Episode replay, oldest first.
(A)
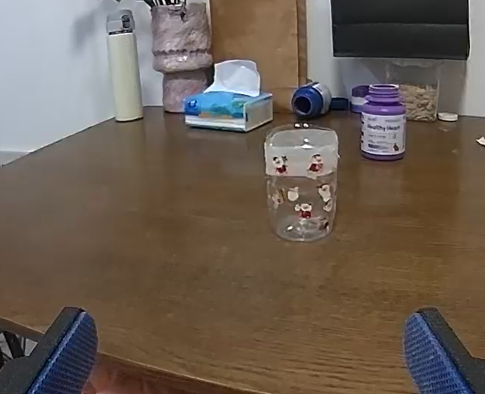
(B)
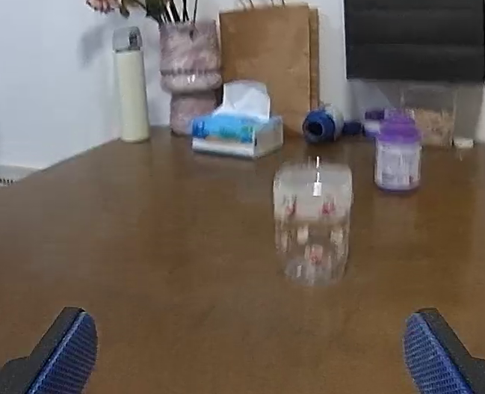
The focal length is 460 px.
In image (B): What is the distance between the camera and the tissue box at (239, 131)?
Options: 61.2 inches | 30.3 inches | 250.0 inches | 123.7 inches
30.3 inches
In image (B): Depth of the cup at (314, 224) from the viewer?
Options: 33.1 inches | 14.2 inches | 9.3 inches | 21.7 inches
14.2 inches
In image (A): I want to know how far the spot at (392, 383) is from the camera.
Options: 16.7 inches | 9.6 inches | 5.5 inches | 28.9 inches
9.6 inches
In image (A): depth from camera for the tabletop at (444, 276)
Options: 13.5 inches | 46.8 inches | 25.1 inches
13.5 inches
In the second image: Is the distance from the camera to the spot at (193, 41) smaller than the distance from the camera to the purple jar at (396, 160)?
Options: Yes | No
No
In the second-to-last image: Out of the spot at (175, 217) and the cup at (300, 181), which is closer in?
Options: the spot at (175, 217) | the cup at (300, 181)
the cup at (300, 181)
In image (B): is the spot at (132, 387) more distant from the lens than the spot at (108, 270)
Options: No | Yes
No
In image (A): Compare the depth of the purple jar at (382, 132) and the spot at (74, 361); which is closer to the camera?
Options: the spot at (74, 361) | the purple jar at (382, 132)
the spot at (74, 361)
